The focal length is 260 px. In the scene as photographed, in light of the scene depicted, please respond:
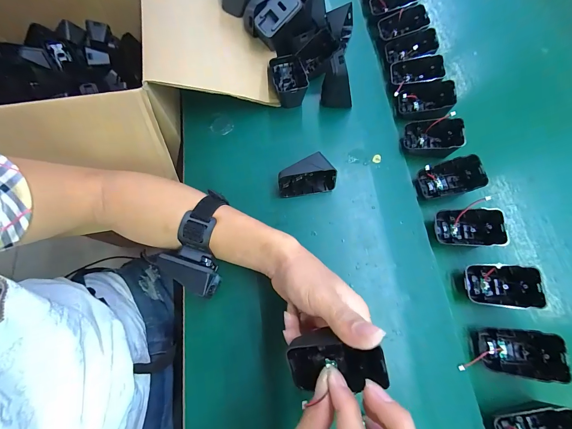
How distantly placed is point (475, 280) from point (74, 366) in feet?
1.484

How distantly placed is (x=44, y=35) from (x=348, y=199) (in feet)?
2.305

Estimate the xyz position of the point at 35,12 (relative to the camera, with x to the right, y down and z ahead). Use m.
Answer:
(-0.529, -0.426, 0.559)

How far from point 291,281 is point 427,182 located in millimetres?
242

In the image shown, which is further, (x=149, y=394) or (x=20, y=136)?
(x=149, y=394)

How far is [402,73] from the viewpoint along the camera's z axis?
394 millimetres

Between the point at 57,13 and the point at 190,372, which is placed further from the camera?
the point at 57,13

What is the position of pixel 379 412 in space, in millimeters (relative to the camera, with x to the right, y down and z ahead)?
(56, 118, 158)

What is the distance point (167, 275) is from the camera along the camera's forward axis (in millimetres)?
428

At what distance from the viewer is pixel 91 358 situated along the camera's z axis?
12.14 inches

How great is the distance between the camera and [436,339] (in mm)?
288

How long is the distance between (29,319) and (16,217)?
97mm

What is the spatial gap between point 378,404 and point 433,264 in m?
0.204

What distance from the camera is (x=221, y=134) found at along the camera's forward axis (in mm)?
376

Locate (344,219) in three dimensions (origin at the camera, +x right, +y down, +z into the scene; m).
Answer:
(0.073, 0.006, 0.331)

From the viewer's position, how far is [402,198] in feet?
1.126

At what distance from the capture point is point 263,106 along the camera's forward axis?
1.242ft

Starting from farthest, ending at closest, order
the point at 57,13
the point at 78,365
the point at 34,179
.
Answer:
the point at 57,13 → the point at 78,365 → the point at 34,179

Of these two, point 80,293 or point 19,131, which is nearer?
point 19,131

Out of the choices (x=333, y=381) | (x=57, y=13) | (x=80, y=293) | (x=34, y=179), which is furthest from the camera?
(x=57, y=13)

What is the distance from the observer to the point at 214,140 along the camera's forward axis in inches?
14.88

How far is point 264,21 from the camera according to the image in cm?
34.9

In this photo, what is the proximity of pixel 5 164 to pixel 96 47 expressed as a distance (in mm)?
501
